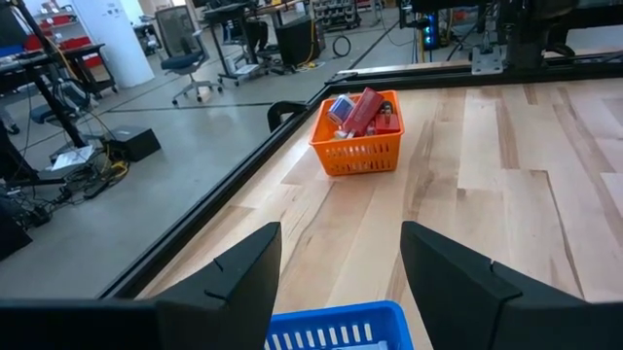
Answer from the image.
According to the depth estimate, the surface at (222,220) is 38.4 cm from the camera.
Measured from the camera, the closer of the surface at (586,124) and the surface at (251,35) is the surface at (586,124).
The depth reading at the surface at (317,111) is 61.7 cm.
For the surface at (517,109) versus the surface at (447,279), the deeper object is the surface at (517,109).
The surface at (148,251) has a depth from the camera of 33.6 cm.
